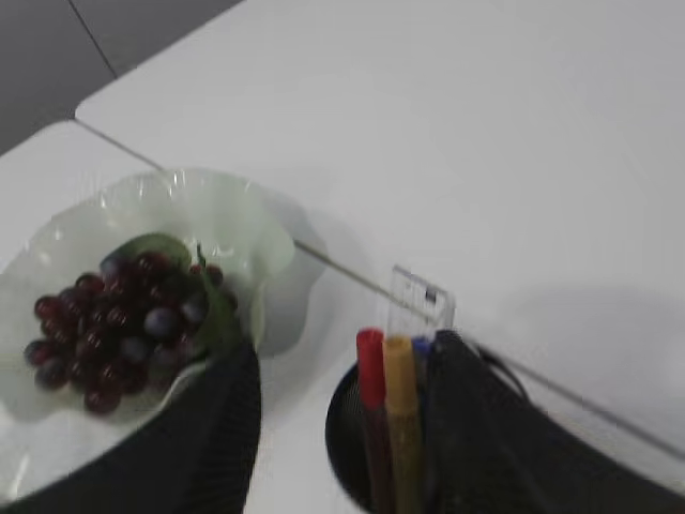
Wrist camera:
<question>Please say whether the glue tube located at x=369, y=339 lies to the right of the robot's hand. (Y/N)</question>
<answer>Y</answer>
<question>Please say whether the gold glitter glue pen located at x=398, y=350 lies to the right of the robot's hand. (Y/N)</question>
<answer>Y</answer>
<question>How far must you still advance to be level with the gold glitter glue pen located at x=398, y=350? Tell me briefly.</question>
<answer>0.060 m from the fingertips.</answer>
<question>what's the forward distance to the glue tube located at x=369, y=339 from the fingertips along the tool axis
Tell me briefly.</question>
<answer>Approx. 0.076 m.</answer>
